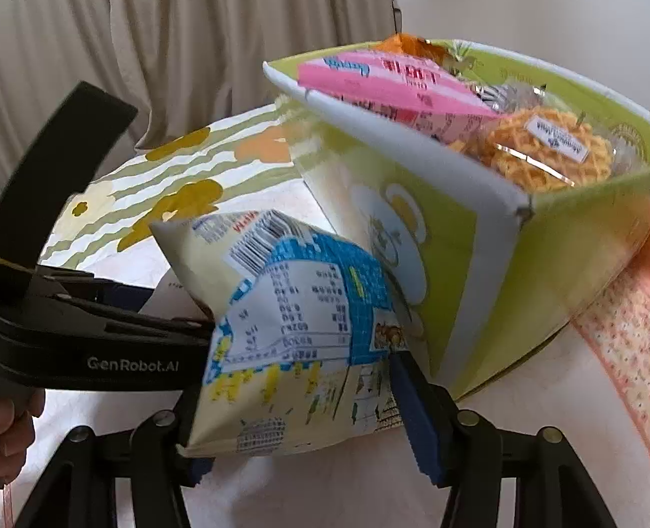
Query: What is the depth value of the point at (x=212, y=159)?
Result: 834 millimeters
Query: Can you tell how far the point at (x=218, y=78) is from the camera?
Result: 1085 millimeters
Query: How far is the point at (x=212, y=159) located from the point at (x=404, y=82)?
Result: 806 millimeters
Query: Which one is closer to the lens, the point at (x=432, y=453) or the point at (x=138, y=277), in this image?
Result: The point at (x=432, y=453)
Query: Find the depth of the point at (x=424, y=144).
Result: 77 millimeters
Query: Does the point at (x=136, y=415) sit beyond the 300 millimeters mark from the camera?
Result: No
